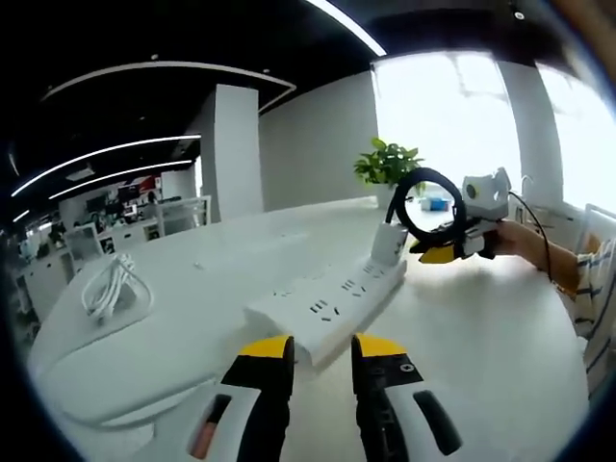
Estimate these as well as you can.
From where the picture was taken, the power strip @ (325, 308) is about 170 mm away.
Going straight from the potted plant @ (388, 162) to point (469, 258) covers 700 mm.
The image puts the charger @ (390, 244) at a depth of 235 mm.
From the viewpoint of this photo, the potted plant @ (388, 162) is 870 mm away.
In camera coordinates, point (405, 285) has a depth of 248 mm.
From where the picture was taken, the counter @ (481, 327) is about 141 mm away.
